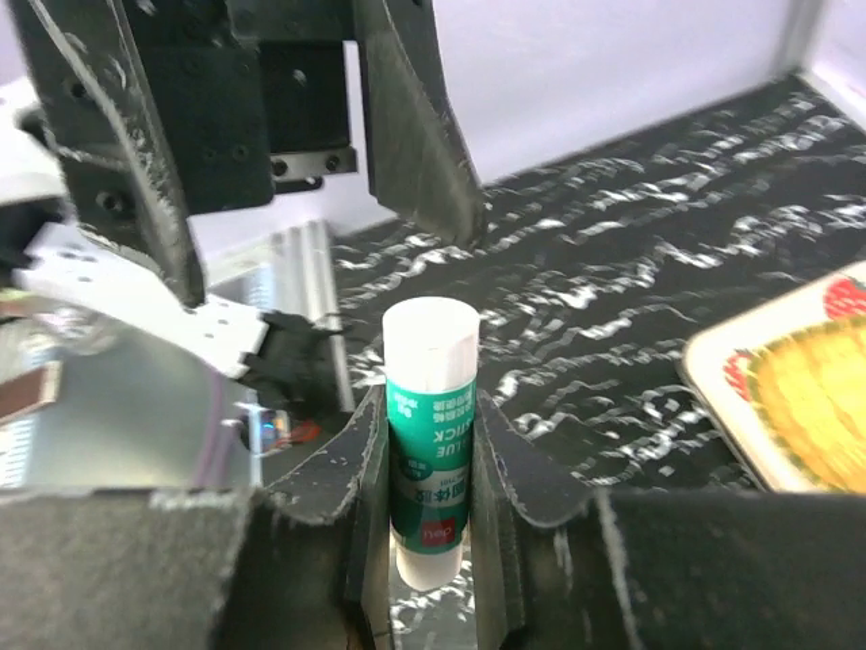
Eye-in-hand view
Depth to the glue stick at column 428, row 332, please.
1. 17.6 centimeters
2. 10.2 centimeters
2.
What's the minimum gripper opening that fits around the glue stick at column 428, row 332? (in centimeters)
1.7 centimeters
